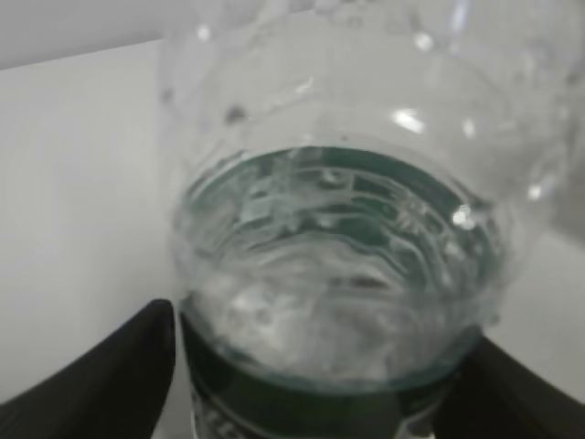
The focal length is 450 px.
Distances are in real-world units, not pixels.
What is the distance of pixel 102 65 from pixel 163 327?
0.997 feet

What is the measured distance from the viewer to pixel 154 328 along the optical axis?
102mm

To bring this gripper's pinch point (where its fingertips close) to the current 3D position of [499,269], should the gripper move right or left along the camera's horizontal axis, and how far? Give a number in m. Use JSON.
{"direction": "right", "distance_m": 0.088}

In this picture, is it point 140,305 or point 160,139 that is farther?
point 160,139

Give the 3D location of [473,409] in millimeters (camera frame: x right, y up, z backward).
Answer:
(36, -40, -89)

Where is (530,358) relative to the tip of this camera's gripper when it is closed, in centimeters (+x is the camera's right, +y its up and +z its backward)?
(8.2, -2.3, -3.9)

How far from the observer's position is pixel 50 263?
0.184m

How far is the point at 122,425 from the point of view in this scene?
0.286ft

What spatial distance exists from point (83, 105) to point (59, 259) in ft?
0.481

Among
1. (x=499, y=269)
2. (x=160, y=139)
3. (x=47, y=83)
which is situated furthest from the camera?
(x=47, y=83)

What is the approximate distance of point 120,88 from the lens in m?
0.321

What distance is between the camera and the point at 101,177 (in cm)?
23.3

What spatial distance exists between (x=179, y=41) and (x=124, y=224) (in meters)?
0.244

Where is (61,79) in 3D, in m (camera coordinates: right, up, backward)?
(-0.167, 0.091, -0.328)

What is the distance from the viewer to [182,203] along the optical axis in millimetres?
222

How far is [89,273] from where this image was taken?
0.594ft

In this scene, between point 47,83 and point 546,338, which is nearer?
point 546,338

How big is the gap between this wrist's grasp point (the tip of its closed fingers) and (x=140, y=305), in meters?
0.078

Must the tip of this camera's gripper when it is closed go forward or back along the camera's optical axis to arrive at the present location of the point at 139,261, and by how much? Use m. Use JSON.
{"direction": "forward", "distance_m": 0.067}

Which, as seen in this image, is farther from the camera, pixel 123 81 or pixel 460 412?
pixel 123 81

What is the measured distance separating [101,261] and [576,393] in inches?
7.13

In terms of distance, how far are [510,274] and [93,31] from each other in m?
0.356

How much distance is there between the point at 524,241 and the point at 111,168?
21.0 centimetres

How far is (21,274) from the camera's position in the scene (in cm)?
17.8

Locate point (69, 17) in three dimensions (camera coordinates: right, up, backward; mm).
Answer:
(-174, 145, -353)

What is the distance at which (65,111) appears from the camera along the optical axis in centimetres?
28.9

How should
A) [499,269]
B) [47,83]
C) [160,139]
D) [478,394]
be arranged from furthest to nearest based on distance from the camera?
[47,83] > [160,139] > [499,269] > [478,394]
